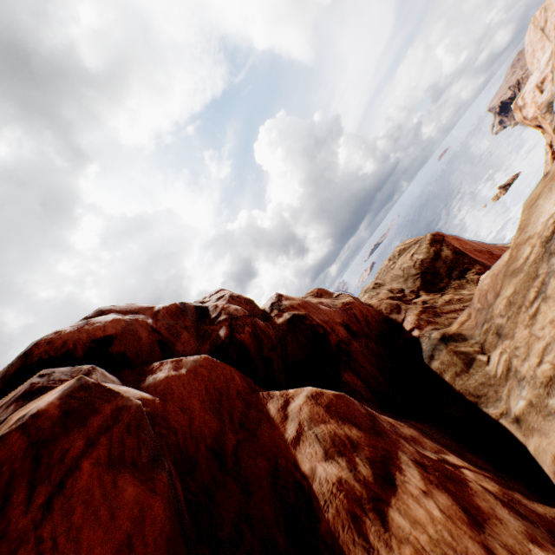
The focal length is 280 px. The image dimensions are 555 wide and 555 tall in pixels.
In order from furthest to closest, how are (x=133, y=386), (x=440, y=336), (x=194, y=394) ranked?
(x=440, y=336), (x=194, y=394), (x=133, y=386)

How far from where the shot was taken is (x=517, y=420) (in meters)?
6.77

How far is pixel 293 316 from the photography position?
37.3 feet

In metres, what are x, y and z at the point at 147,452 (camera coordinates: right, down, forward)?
(-1.65, 2.23, 3.54)

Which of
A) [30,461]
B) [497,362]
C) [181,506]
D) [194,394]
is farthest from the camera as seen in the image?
[497,362]

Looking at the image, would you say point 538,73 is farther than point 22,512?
Yes

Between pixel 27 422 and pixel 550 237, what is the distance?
35.0ft

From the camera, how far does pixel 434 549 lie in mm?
3342

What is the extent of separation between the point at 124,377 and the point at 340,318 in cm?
1018

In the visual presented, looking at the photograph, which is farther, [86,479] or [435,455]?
[435,455]

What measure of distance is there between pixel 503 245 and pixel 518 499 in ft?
69.1

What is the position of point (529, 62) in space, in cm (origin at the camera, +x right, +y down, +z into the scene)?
(5186, -4436, 5712)

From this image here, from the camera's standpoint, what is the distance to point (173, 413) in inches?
198

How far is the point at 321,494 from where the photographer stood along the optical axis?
13.9ft

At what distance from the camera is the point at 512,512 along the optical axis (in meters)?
4.18

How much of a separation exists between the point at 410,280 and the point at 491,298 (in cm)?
863

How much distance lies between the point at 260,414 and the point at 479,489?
405 centimetres

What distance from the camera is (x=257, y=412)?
6.23 m

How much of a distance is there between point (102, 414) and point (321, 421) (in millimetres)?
3974

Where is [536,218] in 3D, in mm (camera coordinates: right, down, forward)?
(7415, -1677, 7949)

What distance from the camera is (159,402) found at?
4961 millimetres

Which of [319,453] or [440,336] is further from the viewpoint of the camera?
[440,336]

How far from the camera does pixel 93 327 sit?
6.92 meters
